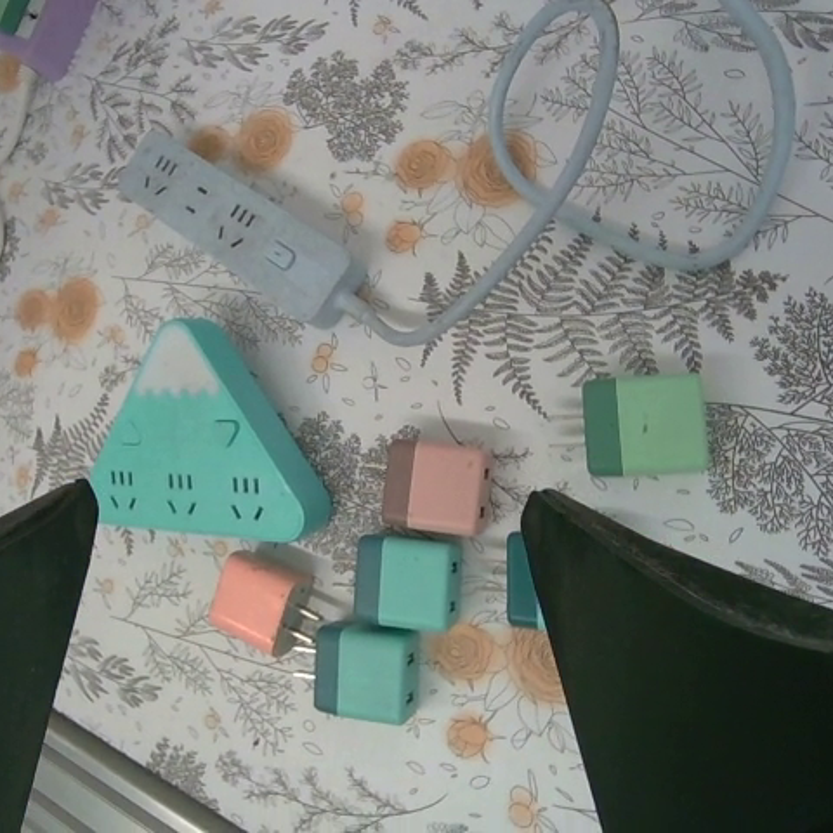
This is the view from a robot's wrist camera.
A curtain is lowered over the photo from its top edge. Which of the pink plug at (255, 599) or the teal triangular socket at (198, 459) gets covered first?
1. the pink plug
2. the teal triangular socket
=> 2.
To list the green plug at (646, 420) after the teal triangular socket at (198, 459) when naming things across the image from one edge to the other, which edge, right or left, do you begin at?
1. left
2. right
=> 1.
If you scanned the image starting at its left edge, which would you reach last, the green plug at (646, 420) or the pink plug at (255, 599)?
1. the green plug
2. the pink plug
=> 1.
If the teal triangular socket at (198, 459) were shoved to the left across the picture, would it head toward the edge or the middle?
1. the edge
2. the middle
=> 1.
